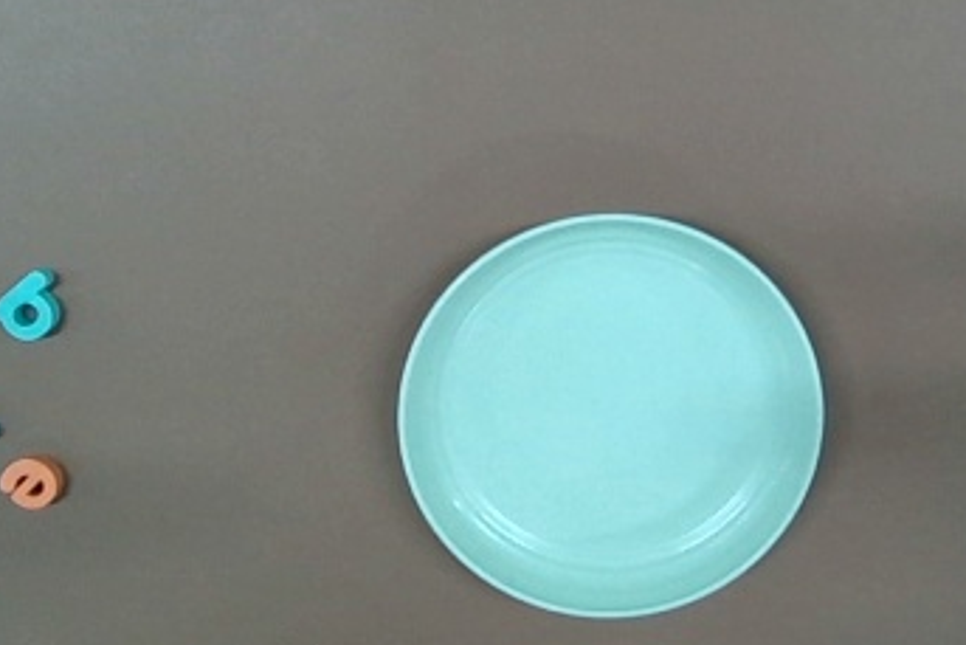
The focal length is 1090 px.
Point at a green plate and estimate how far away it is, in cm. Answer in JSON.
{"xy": [612, 415], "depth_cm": 53.0}
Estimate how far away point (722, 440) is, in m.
0.54
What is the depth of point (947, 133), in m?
0.51
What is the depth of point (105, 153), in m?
0.50
